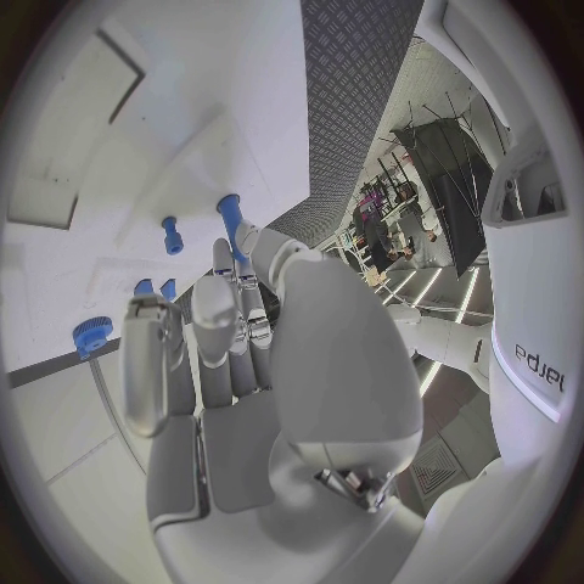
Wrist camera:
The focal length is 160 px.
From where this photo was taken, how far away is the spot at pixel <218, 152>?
roughly 8.4 cm

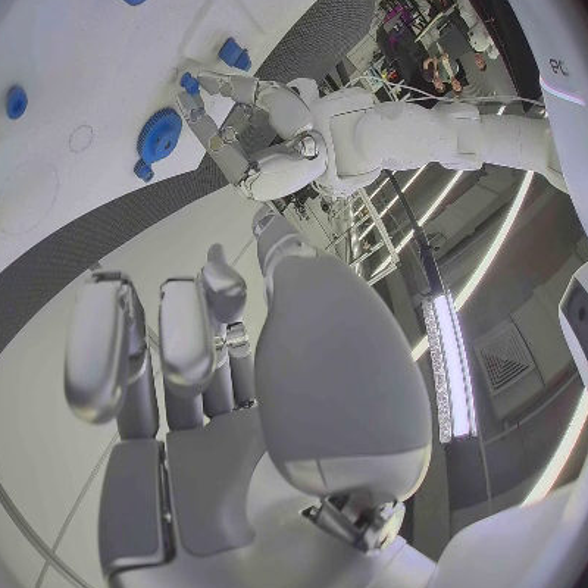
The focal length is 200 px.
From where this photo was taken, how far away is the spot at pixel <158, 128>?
roughly 15.1 cm

